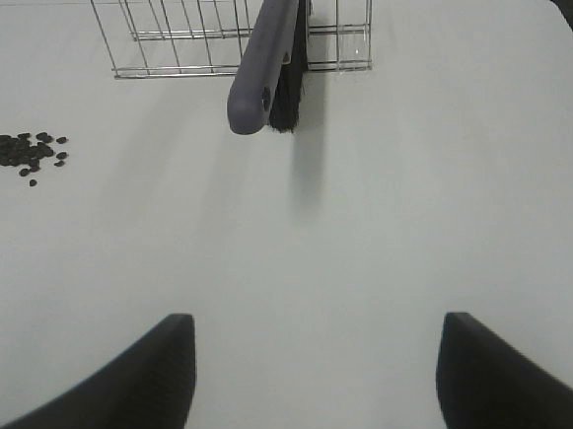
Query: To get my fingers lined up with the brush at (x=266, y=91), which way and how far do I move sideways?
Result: 2.9 centimeters to the left
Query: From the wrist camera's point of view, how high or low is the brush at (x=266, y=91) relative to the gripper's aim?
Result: 3.2 centimeters up
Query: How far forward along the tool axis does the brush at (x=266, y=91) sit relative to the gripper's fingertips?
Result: 26.0 centimeters
